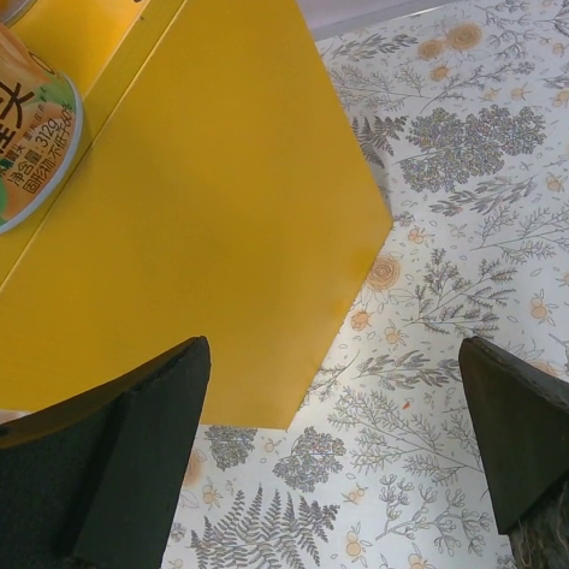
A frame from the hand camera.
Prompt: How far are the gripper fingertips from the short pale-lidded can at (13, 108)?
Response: Straight-line range from the fingertips to the short pale-lidded can at (13, 108): 12.9 cm.

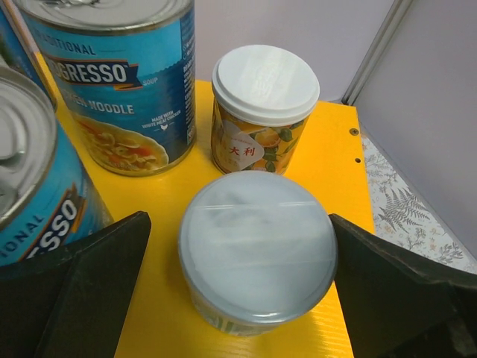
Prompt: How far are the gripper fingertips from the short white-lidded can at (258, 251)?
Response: Straight-line range from the fingertips to the short white-lidded can at (258, 251): 3.5 cm.

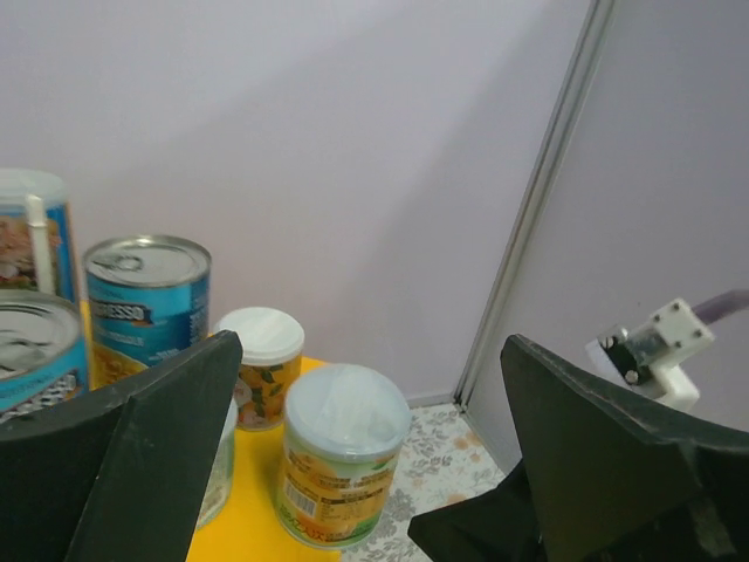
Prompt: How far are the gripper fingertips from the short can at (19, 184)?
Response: Straight-line range from the fingertips to the short can at (19, 184): 31.9 cm.

